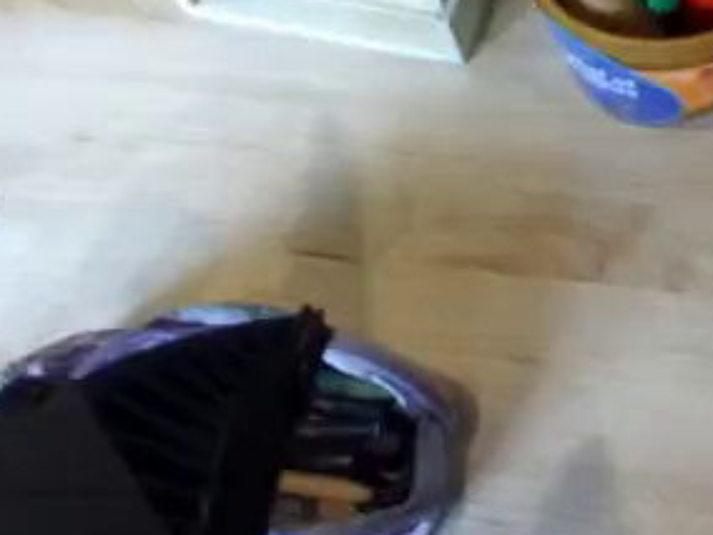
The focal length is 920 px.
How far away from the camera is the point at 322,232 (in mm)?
514

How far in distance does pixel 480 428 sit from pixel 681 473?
0.099m

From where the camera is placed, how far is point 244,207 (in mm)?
535

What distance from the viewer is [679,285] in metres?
0.440

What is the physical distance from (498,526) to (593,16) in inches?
9.52

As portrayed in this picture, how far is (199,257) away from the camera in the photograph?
53.3 centimetres

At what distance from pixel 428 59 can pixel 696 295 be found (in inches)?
8.15

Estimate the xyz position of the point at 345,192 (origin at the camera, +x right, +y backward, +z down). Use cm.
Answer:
(-0.5, -51.8, -4.2)

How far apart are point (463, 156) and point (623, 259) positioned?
0.352 feet

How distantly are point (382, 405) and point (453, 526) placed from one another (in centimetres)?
6.8

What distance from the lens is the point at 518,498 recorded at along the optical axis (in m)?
0.434

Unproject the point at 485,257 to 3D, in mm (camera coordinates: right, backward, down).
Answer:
(68, -478, -5)

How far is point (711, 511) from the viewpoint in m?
0.402

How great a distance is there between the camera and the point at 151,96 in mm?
581

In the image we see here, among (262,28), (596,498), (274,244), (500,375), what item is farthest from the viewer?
(262,28)

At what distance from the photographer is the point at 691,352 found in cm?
42.7

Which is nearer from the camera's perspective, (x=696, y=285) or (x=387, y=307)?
(x=696, y=285)

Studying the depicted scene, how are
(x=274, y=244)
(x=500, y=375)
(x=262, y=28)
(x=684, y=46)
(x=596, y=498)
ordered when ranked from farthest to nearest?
(x=262, y=28) > (x=274, y=244) > (x=500, y=375) > (x=596, y=498) > (x=684, y=46)

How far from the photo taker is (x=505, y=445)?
0.444 metres

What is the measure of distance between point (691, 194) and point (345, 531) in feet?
0.777

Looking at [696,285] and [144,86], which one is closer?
[696,285]

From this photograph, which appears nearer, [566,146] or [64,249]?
[566,146]

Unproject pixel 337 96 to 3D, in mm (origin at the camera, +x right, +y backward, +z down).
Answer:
(-10, -540, -99)
